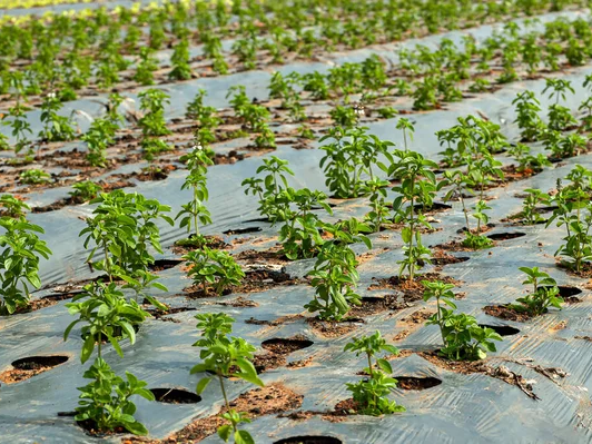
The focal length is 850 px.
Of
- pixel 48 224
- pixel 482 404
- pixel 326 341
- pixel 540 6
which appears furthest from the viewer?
pixel 540 6

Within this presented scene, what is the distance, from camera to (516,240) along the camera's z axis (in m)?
5.90

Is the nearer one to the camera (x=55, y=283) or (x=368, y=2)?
(x=55, y=283)

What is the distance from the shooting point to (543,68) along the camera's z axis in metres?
13.1

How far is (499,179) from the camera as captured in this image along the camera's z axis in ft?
25.4

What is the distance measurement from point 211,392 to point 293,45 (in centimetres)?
1054

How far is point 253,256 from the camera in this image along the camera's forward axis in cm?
587

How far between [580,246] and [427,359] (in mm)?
1788

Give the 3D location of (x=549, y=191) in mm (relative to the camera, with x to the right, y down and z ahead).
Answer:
(2144, -254, 7225)

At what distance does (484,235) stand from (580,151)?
289 cm

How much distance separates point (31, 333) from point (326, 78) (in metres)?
7.48

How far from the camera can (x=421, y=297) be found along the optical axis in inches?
196

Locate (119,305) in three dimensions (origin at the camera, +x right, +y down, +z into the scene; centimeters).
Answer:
(-77, 36, 369)

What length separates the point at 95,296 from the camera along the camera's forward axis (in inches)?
155

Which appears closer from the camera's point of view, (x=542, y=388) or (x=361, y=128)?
(x=542, y=388)

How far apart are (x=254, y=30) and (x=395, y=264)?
28.3ft

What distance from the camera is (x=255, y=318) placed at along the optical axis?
467 centimetres

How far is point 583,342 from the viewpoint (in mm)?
4346

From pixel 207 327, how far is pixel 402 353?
42.5 inches

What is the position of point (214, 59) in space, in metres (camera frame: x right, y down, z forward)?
(-1.29, -2.57, 13.45)

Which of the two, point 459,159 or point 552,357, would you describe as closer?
point 552,357

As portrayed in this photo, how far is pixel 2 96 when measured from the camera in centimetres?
1115

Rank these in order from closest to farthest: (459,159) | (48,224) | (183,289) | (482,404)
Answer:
(482,404) → (183,289) → (48,224) → (459,159)
